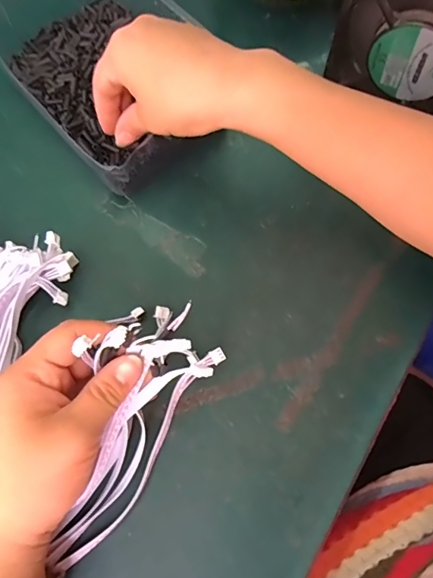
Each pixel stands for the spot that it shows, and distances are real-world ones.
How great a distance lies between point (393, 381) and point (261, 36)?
0.36 m

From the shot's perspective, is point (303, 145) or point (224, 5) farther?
point (224, 5)

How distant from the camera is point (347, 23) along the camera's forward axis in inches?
12.96

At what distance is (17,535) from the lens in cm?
21.7

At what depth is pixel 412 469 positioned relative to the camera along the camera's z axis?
0.38m

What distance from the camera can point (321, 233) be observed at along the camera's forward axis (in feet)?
1.13

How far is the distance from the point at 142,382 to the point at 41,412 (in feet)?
0.19

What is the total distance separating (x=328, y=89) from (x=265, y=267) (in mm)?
127

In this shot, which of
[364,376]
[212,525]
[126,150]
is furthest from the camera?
[126,150]

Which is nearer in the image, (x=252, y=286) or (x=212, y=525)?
(x=212, y=525)

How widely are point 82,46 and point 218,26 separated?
0.564 ft

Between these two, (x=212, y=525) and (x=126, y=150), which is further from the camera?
(x=126, y=150)

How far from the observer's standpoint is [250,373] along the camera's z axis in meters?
0.30

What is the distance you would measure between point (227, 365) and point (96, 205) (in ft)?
0.52

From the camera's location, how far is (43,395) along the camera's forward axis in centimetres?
23.2

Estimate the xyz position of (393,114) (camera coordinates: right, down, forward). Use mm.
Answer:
(105, -103, 267)

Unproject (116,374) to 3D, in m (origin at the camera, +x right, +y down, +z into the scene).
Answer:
(-0.056, 0.048, 0.251)

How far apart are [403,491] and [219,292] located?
0.728 ft

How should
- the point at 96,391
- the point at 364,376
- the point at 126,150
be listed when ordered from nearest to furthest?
1. the point at 96,391
2. the point at 364,376
3. the point at 126,150

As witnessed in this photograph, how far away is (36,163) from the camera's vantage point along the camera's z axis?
0.36m

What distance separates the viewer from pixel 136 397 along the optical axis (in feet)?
0.87

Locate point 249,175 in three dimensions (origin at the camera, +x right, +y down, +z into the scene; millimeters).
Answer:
(26, -92, 365)

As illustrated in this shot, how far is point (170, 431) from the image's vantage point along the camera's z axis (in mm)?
290
